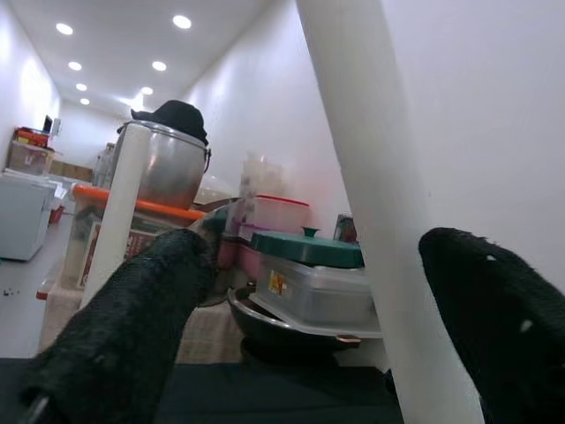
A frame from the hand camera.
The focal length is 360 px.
**Pick the nearer of the point at (194, 118) and the point at (285, 308).**
The point at (285, 308).

**Judge whether the point at (137, 324) lies more than 9.6 cm away from the camera.**
No.

**Tell me which of the point at (317, 268) and the point at (193, 203) sits nearer to the lens.**
The point at (317, 268).

**Depth reading at the point at (72, 282)?**
104.5 cm.

**What's the camera's distance to the point at (176, 212)?**
108.4 cm.

